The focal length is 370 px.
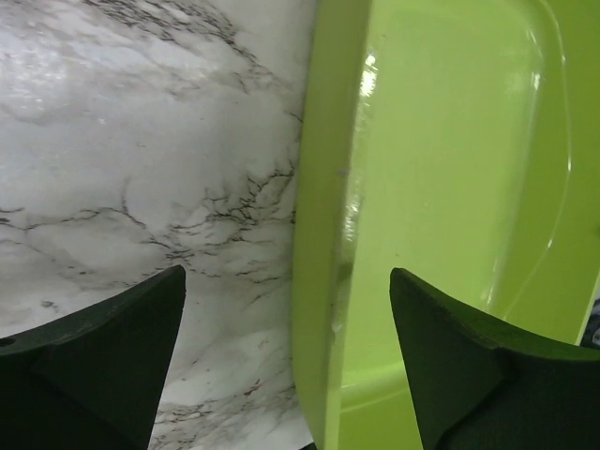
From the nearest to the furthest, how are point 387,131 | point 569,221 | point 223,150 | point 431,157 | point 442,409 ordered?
1. point 442,409
2. point 223,150
3. point 387,131
4. point 431,157
5. point 569,221

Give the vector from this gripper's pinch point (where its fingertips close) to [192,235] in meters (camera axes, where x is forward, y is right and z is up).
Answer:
(0.051, -0.054, 0.015)

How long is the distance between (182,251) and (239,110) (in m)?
0.082

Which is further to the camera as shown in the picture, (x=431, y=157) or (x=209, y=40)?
(x=431, y=157)

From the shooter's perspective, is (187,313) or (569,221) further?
(569,221)

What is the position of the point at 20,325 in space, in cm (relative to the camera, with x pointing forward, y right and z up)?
(16.9, -13.2, -4.5)

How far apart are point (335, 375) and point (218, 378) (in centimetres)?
9.6

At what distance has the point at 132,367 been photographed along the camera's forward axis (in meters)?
0.102

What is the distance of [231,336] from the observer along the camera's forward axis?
9.10 inches

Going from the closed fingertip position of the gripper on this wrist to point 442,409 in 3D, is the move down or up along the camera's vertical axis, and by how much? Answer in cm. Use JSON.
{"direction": "down", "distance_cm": 2.7}

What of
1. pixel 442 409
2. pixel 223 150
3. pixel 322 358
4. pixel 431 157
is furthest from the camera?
pixel 431 157

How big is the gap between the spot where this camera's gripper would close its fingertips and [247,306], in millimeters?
91

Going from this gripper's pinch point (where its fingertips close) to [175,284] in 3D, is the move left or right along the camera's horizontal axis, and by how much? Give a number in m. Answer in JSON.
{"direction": "left", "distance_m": 0.041}

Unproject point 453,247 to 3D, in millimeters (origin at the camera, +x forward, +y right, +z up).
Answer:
(326, 134, -16)

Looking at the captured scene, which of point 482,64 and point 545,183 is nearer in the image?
point 482,64

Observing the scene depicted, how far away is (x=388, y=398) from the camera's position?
0.304 metres

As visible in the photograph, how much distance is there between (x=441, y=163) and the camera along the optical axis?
28.9 cm

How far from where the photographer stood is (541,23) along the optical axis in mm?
289

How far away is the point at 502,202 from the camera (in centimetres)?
33.5

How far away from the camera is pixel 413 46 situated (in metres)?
0.245

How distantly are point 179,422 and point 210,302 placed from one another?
0.268ft

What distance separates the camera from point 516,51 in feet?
0.964

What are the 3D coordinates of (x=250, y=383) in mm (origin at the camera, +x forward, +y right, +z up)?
(249, -36, -105)

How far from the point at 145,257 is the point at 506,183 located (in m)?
0.308

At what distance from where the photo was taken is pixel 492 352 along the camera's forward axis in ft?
0.226

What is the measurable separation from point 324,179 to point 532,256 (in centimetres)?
27.4

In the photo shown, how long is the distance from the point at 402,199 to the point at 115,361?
0.229 m
